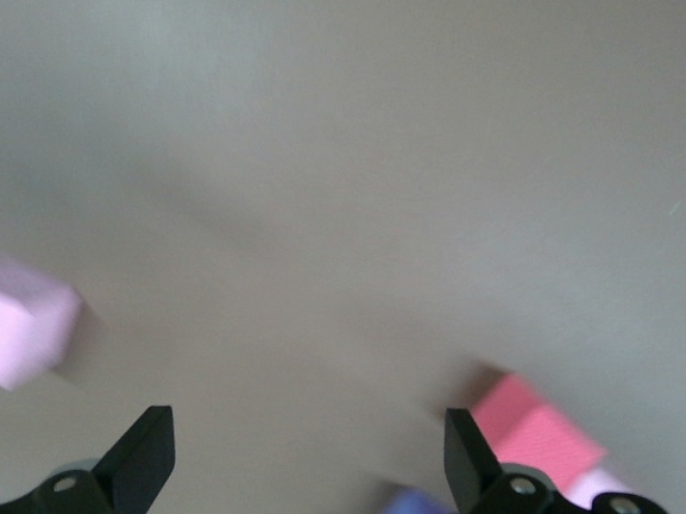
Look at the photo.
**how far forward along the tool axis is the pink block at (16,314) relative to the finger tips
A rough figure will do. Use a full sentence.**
Moving straight along its axis, the tool tip reaches the level of the pink block at (16,314) after 15 cm.

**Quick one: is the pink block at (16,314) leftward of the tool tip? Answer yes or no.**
yes

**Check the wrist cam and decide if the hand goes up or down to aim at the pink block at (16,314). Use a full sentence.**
In this camera frame, the fingers aim at the pink block at (16,314) once they move up.

